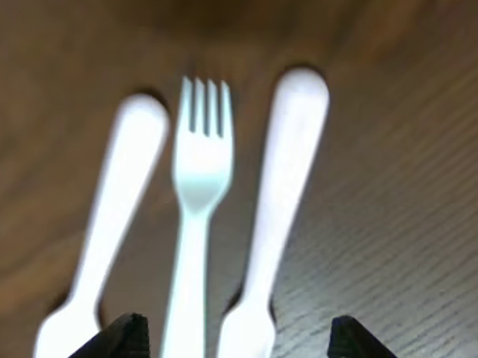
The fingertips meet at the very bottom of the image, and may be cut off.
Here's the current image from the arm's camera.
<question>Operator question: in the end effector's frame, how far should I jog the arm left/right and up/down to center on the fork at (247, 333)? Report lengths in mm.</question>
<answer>right 5, down 82</answer>
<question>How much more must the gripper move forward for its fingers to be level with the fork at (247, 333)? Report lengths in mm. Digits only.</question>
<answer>93</answer>
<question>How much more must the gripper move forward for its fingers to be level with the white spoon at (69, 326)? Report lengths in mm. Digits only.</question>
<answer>103</answer>
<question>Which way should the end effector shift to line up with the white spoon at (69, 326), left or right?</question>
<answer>left</answer>
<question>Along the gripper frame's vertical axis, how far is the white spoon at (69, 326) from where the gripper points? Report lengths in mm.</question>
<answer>down 88</answer>
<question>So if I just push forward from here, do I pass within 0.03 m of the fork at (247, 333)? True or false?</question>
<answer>false</answer>
